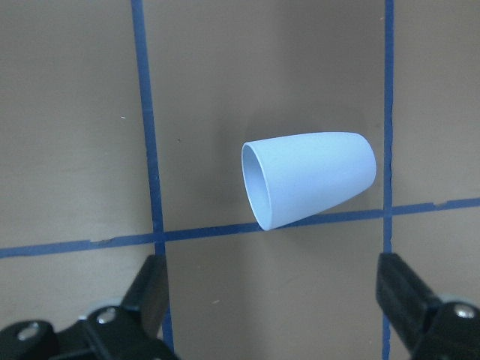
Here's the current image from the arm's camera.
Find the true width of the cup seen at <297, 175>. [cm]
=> 7.0 centimeters
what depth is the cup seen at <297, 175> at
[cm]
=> 28.0 centimeters
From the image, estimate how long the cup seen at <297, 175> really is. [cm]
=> 11.9 centimeters
